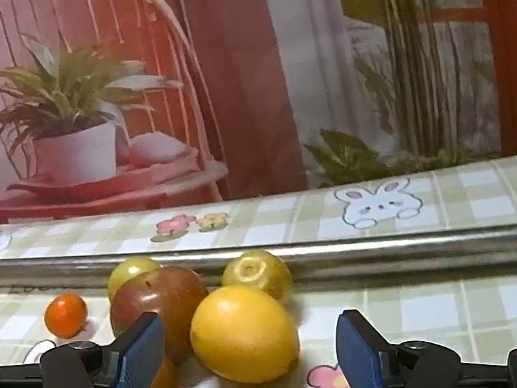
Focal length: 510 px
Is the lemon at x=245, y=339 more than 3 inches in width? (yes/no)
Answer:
No
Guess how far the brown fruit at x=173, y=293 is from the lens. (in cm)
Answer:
Roughly 30.1 centimetres
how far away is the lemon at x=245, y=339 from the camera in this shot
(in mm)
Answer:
Roughly 265 millimetres
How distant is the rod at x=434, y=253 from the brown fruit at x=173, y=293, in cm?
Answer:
Roughly 17.1 centimetres
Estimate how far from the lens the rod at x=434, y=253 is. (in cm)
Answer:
Roughly 32.3 centimetres
